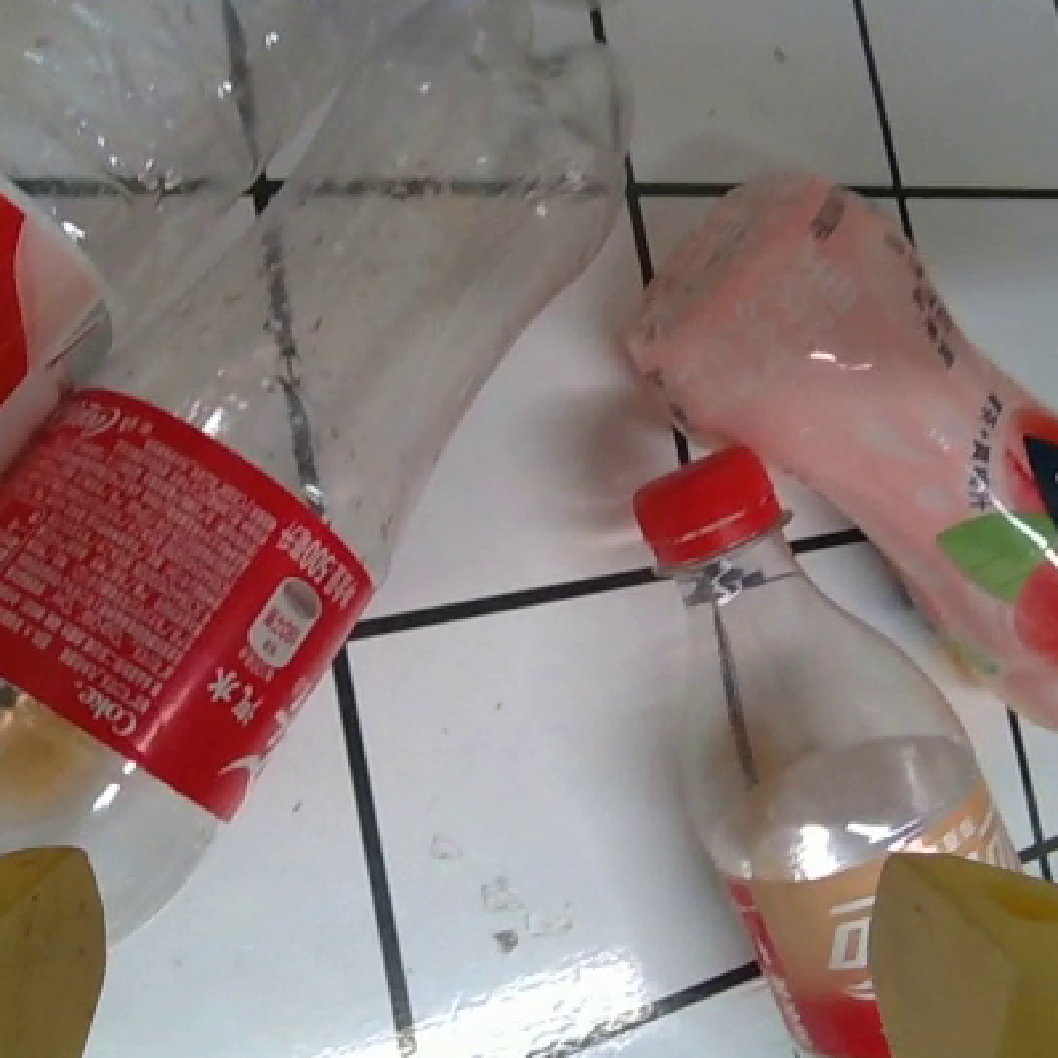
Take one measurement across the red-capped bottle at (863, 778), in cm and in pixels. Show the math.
Actual size ≈ 6.1 cm
Opposite edges: (705, 850), (962, 734)
Size in pixels = sqrt((962 - 705)^2 + (850 - 734)^2) = 282 px
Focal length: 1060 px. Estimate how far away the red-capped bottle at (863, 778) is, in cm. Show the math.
Depth = focal length * actual size / size in pixels = 1060 * 6.1 / 282 = 22.9 cm
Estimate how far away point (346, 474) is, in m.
0.170
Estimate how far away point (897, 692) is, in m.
0.224
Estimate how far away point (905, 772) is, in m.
0.218
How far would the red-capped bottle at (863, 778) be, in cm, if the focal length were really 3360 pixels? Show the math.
Depth = focal length * actual size / size in pixels = 3360 * 6.1 / 282 = 72.7 cm
